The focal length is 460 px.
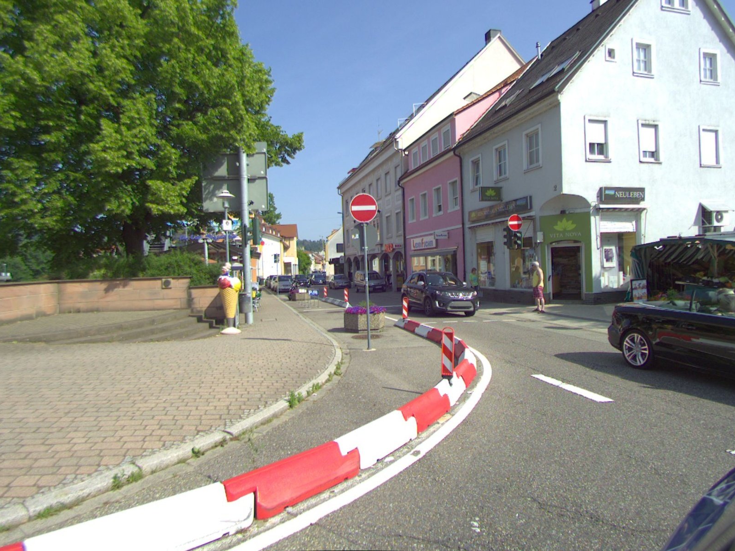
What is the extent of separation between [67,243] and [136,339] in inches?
392

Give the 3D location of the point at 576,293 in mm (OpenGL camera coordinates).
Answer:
(9082, -742, -20166)

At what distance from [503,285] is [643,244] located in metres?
6.08

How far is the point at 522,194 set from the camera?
1860cm

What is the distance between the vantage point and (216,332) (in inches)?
491

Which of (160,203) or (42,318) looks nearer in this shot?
(42,318)

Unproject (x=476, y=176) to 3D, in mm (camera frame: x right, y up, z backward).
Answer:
(5459, 4803, -23009)

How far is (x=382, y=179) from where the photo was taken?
36954 millimetres

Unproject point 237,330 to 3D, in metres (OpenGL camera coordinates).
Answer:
(-3.65, -1.48, -12.71)

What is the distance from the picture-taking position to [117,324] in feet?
33.7

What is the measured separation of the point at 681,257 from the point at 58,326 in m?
20.7

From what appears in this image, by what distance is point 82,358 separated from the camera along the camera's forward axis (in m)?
7.33

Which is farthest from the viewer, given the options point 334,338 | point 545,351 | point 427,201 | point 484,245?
point 427,201

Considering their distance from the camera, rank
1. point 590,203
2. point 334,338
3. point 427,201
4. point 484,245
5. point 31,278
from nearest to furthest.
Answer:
point 334,338 < point 31,278 < point 590,203 < point 484,245 < point 427,201

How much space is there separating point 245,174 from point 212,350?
7861mm

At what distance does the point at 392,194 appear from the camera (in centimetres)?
3495

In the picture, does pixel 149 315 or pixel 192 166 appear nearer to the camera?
pixel 149 315

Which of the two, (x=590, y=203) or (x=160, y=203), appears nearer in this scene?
(x=160, y=203)

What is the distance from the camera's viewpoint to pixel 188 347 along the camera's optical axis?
9.09 meters

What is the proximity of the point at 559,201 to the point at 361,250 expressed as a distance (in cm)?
2740

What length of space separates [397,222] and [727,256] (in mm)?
20063

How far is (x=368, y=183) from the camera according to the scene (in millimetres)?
41268

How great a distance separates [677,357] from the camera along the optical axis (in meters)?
6.93
